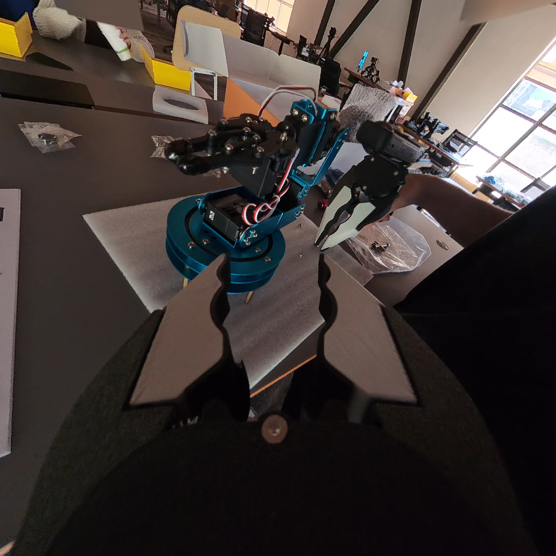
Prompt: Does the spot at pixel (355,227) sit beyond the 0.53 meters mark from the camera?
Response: No.

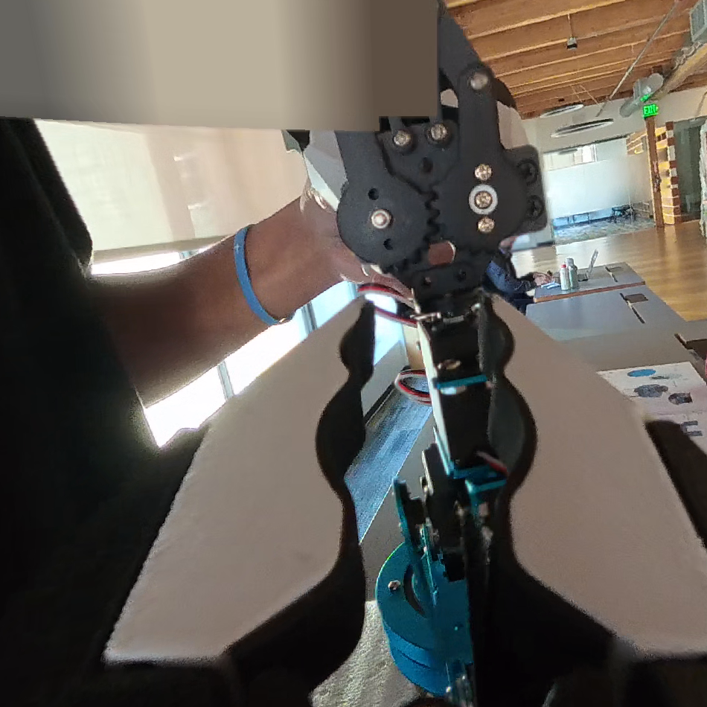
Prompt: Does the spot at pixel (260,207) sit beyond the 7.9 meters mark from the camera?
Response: No.

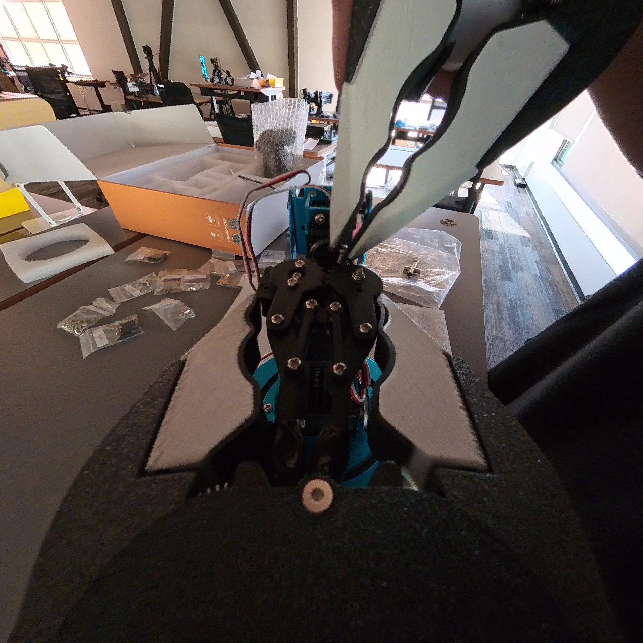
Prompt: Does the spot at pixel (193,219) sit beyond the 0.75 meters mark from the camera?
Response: No.

